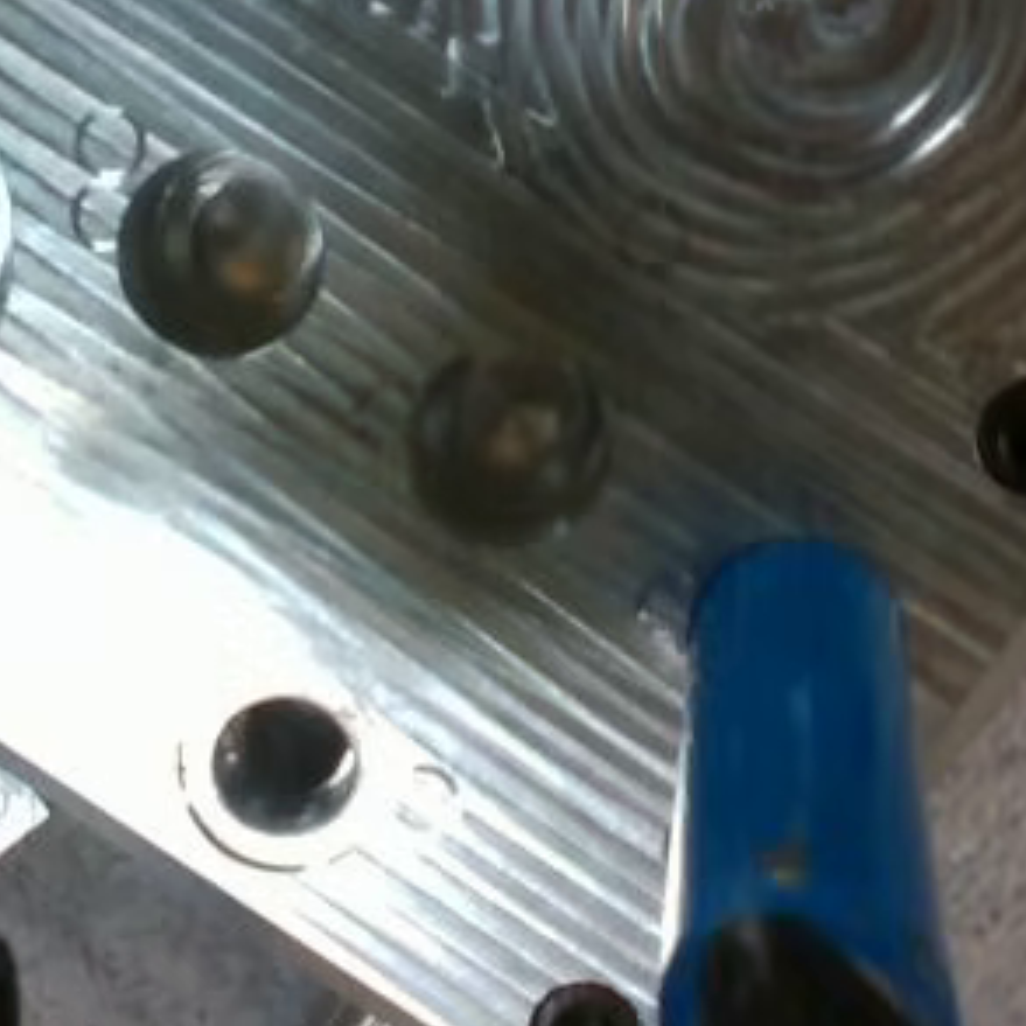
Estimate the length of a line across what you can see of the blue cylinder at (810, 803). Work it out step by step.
Physical span: about 1.8 cm
Endpoints: (676, 822), (919, 788)
Span in pixels = sqrt((919 - 676)^2 + (822 - 788)^2) = 245 px
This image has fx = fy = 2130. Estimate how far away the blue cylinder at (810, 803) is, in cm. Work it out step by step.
Distance from the camera = focal length * physical span / span in pixels = 2130 * 1.8 / 245 = 15.6 cm
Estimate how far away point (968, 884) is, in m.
0.250
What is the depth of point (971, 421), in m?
0.184
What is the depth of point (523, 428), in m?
0.190
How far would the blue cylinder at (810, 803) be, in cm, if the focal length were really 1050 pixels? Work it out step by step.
Distance from the camera = focal length * physical span / span in pixels = 1050 * 1.8 / 245 = 7.7 cm
